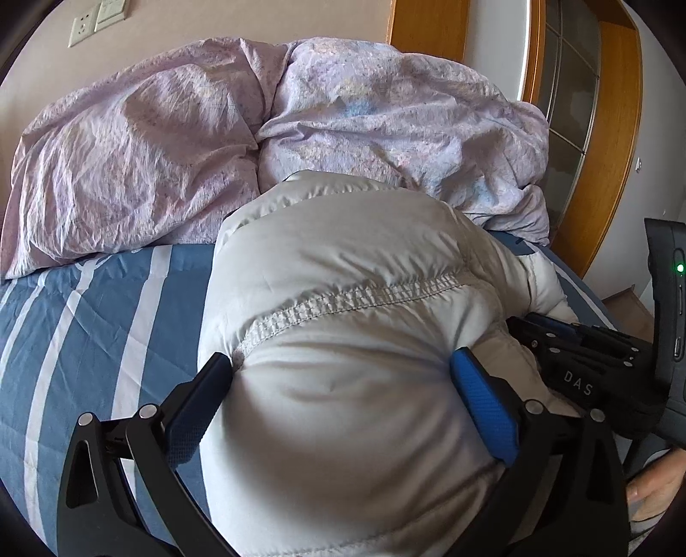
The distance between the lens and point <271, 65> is 0.286 m.
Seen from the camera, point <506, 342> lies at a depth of 0.116 m.
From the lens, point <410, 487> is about 0.066 m away.
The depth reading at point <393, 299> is 0.111 m.
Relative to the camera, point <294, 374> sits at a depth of 0.091 m.
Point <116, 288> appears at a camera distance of 0.235 m.
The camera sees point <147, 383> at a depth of 0.163 m.
